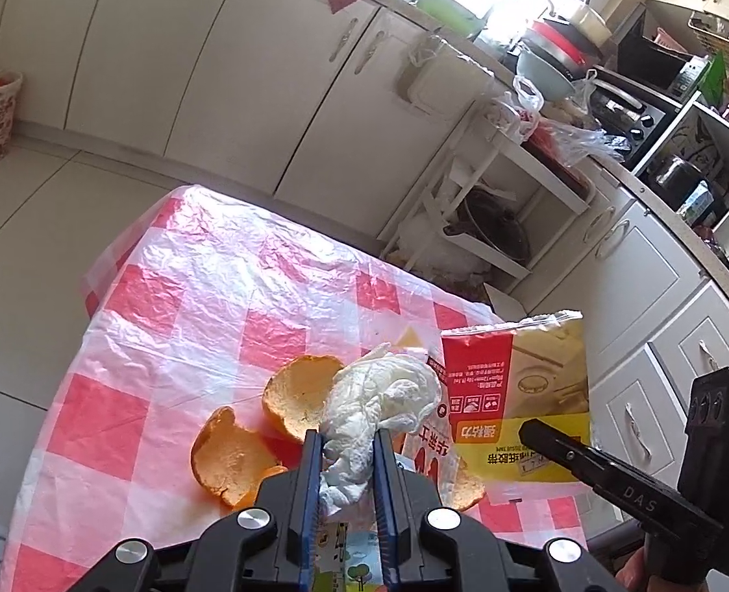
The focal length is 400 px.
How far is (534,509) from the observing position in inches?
13.05

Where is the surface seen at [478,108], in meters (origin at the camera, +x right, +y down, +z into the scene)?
(0.321, -0.534, 1.009)

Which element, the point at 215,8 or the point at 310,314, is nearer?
the point at 310,314

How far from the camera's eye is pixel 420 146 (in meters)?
1.116

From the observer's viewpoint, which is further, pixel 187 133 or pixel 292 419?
pixel 187 133

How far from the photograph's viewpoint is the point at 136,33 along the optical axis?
0.783m

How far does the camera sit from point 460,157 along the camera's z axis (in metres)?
1.059

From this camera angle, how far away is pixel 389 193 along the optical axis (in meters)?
1.216

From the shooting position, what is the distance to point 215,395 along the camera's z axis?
0.250 m

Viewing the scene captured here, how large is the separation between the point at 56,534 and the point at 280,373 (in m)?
0.183

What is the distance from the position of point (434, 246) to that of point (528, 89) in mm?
529

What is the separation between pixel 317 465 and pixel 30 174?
1.256m

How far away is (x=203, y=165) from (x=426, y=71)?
69.3 centimetres

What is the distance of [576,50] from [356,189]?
3.259 ft

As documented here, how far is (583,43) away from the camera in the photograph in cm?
115.4

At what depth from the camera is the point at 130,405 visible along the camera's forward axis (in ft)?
0.685

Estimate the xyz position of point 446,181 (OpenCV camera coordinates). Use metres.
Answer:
(0.234, -0.326, 1.087)

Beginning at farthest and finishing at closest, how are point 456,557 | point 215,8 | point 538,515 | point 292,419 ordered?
1. point 215,8
2. point 538,515
3. point 292,419
4. point 456,557

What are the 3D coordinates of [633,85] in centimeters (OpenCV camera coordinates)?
(102.0, -83.3, 110.5)

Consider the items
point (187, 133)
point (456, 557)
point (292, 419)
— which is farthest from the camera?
point (187, 133)

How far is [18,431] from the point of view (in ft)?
1.459

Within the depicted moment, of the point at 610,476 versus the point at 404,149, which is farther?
the point at 404,149

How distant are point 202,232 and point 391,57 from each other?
851mm
